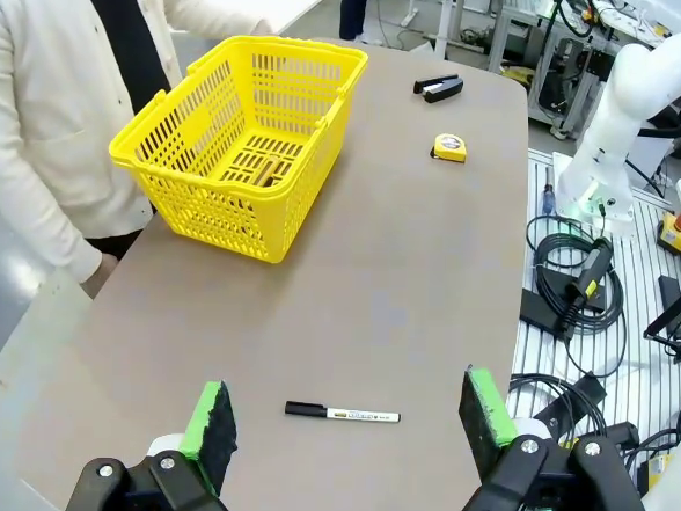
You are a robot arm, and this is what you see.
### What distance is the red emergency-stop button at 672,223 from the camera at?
Close to 81.3 centimetres.

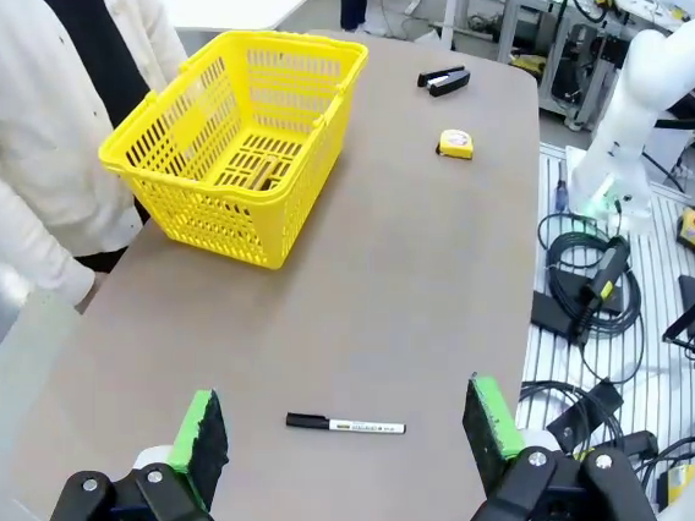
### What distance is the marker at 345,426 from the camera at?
Close to 48.3 centimetres.

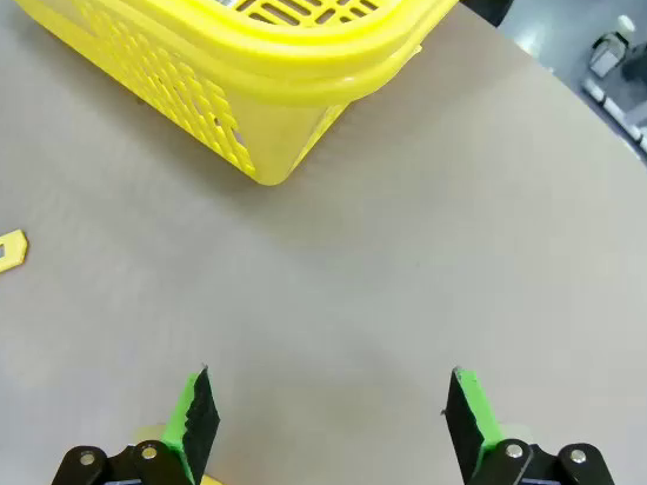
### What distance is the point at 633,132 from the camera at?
Close to 139.9 centimetres.

